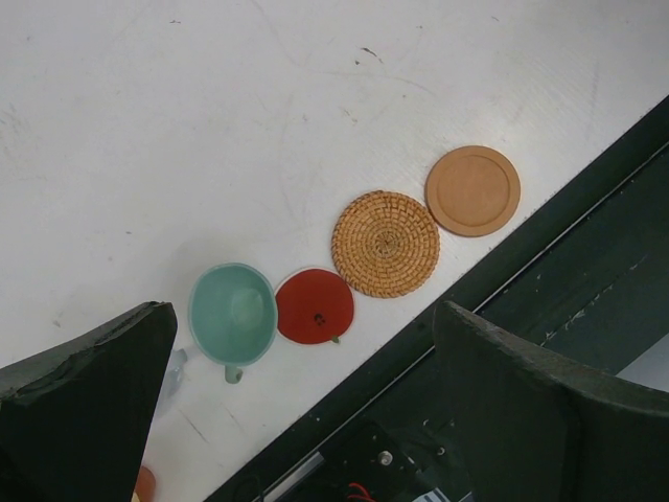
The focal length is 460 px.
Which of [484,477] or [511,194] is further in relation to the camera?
[511,194]

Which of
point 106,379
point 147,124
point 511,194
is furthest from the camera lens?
point 147,124

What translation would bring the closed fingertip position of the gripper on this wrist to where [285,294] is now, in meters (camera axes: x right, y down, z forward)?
(-0.040, 0.025, 0.324)

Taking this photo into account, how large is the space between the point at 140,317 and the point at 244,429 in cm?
39.5

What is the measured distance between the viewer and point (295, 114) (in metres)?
0.477

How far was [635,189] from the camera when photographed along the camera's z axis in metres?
0.459

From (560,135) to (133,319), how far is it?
0.457 m

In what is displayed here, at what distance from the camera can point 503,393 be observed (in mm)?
99

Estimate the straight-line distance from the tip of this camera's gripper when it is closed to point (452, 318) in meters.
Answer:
0.048

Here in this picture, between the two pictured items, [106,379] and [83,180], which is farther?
[83,180]

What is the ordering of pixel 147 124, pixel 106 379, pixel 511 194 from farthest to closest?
pixel 147 124, pixel 511 194, pixel 106 379

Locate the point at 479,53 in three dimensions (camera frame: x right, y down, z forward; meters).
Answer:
(0.145, -0.198, 0.466)

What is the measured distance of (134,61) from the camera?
491mm

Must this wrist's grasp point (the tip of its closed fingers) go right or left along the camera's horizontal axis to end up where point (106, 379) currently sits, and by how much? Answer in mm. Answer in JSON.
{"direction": "left", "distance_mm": 40}

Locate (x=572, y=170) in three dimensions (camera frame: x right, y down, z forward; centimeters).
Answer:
(23.2, -7.8, 45.8)

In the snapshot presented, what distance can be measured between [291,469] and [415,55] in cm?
45.2

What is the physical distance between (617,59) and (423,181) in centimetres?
21.9

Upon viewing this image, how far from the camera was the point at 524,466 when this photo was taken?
0.293ft

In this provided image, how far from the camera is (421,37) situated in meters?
0.470

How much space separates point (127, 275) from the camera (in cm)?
48.7

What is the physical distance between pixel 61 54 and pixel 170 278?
28.8 cm

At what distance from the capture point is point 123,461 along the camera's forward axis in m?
0.107

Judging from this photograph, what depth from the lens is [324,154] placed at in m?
0.474

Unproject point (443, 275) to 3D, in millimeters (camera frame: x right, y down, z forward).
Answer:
(109, 25, 464)

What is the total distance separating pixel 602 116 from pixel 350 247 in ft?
0.905

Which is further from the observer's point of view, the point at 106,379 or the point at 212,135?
the point at 212,135

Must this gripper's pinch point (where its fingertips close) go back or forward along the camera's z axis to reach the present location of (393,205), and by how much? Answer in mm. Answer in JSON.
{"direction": "forward", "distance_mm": 315}
